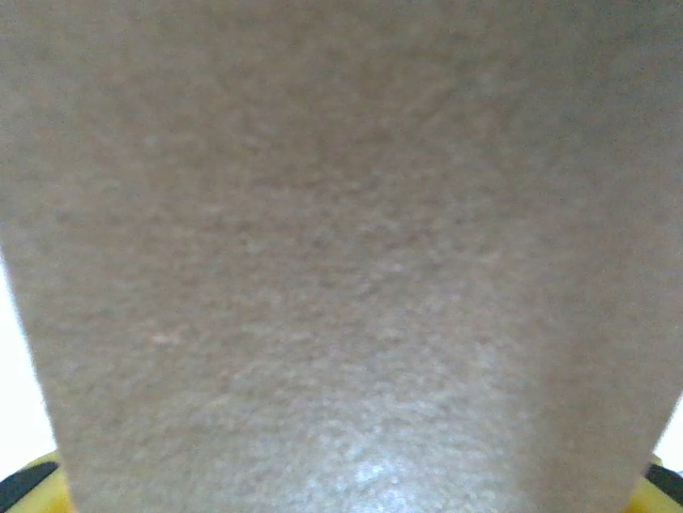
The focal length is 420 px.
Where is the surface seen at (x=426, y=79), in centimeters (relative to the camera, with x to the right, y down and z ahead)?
(0.8, -1.6, 3.8)

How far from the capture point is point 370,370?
0.146 ft

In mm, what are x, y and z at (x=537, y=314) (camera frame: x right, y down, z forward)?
(21, 6, 43)

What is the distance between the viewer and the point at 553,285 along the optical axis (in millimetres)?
42

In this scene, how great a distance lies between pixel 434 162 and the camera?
0.04 metres

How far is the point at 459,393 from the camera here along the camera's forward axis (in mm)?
46

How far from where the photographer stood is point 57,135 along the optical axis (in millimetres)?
38

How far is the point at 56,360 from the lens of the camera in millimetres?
44

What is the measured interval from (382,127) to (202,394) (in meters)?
0.03

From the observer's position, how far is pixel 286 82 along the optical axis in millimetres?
39

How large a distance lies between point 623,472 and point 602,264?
1.13 inches

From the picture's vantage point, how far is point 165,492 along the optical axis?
1.94 inches

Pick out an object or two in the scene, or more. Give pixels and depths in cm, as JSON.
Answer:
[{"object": "paper box", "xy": [342, 267], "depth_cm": 4.1}]

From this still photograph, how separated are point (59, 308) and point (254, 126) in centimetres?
2.7
